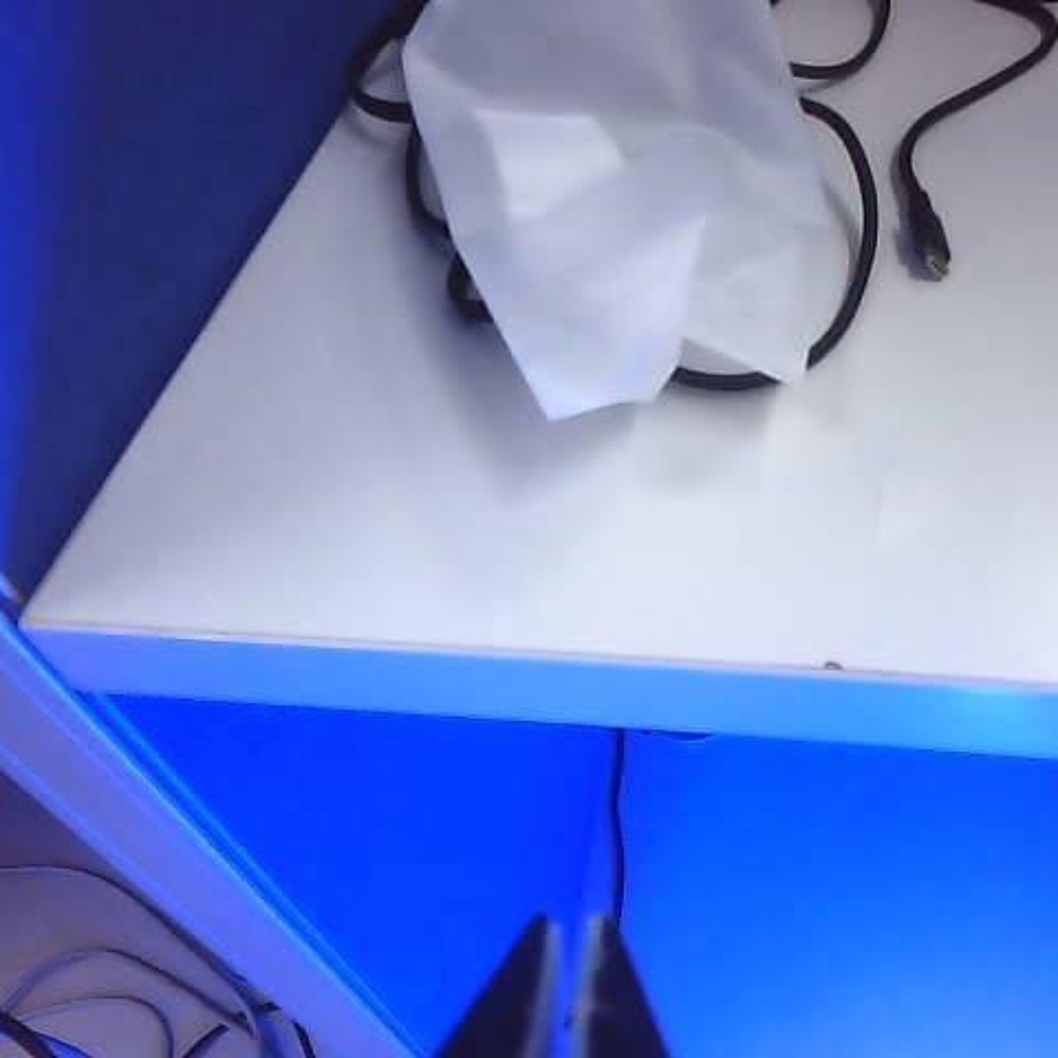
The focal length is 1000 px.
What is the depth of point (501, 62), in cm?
27.7
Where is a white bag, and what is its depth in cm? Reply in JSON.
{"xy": [611, 199], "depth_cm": 23.7}
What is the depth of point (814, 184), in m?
0.270
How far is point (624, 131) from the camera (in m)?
0.266
